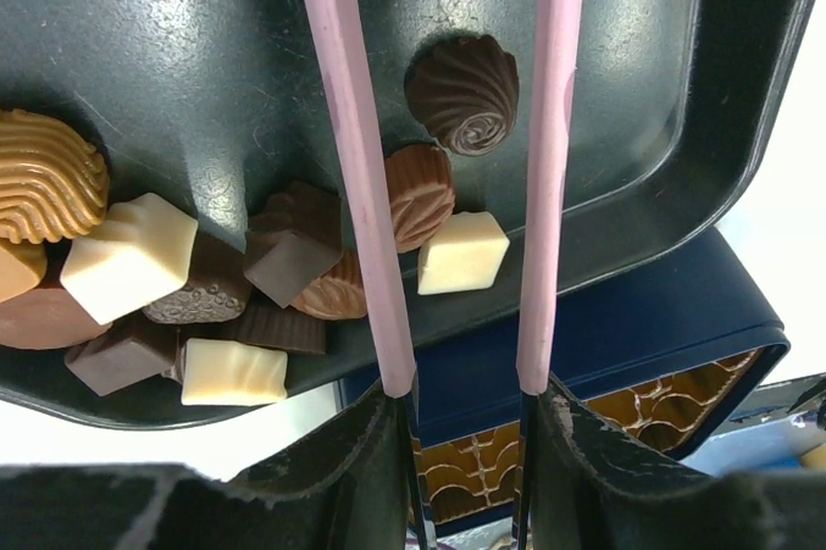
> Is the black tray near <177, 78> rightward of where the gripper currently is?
No.
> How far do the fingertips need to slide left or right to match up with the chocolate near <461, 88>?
Left 1 mm.
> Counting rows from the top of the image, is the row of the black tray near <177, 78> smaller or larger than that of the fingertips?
Smaller.
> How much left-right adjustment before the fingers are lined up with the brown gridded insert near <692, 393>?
Right 118 mm.
